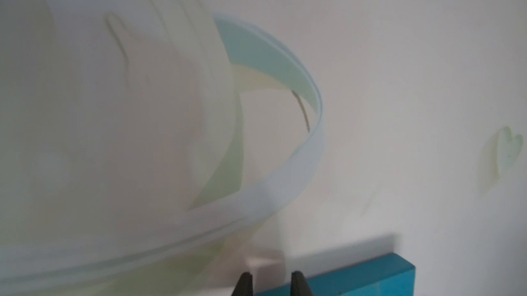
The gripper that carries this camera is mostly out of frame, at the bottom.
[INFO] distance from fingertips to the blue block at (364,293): 0.049 m.
